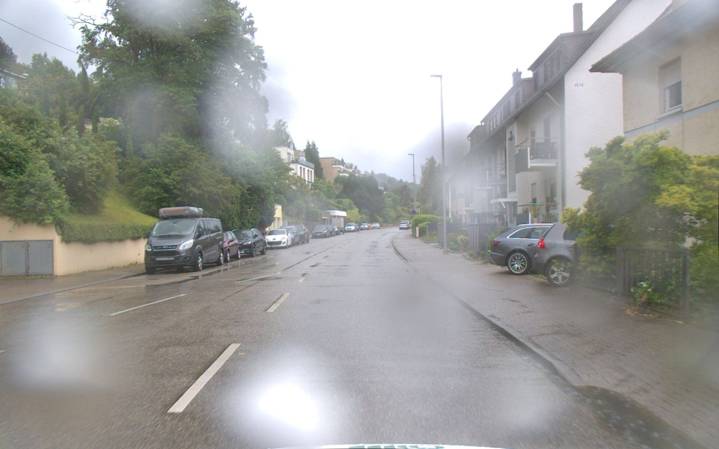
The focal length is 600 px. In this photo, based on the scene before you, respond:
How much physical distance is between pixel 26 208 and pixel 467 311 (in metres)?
15.0

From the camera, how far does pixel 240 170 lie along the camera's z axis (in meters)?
40.8

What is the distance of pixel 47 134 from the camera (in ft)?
77.3

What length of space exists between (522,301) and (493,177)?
31953 millimetres

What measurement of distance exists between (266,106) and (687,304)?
6942 centimetres

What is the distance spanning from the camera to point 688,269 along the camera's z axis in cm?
975

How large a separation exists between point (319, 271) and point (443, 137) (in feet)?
36.4

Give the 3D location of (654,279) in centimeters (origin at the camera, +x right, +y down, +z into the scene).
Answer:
(462, 90, 967)

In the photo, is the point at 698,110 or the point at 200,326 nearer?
the point at 200,326

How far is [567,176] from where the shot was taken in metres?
25.8

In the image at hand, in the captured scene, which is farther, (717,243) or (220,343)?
(717,243)

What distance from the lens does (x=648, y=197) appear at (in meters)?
10.4

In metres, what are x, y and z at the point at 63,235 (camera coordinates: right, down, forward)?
(-9.99, 0.45, 19.98)

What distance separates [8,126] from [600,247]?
2098 centimetres

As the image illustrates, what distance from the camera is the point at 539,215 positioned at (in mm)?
30497

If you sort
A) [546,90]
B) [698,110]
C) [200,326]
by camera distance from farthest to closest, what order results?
[546,90]
[698,110]
[200,326]

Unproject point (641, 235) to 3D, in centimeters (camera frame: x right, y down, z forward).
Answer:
(492, 25, 1077)

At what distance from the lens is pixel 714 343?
7.62m

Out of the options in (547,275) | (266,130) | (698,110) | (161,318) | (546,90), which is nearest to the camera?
(161,318)

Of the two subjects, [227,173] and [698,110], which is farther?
[227,173]

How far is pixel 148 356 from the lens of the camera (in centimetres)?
741

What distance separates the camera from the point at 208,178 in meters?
34.7

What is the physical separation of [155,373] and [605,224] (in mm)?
8514
